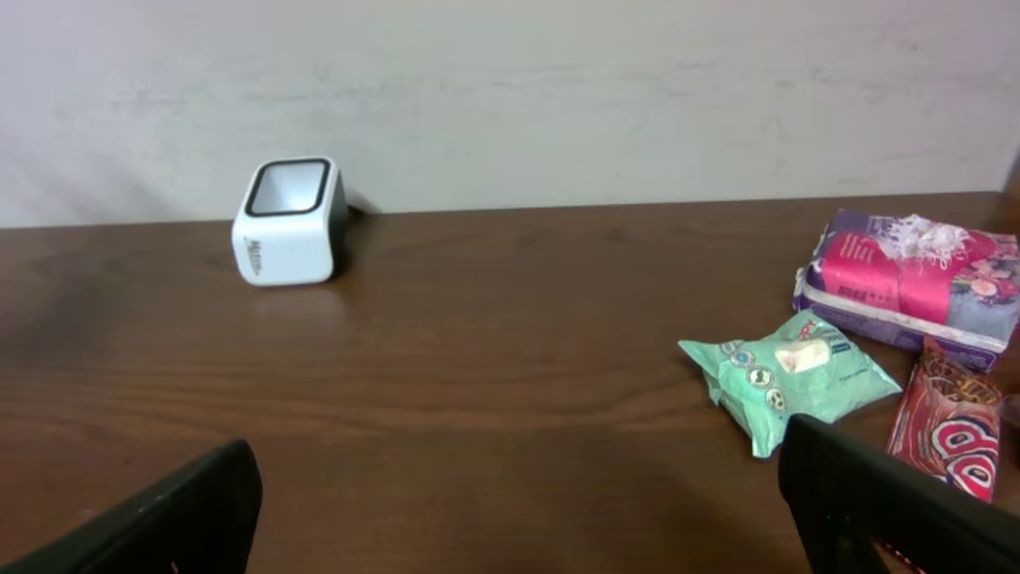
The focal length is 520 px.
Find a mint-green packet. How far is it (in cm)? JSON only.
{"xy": [802, 372], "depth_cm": 30.7}
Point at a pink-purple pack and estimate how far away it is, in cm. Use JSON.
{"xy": [909, 278], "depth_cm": 35.2}
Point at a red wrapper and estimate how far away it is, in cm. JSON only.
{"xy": [944, 439], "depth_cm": 28.1}
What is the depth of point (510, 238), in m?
0.555
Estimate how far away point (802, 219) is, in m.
0.560
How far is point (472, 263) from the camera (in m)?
0.513
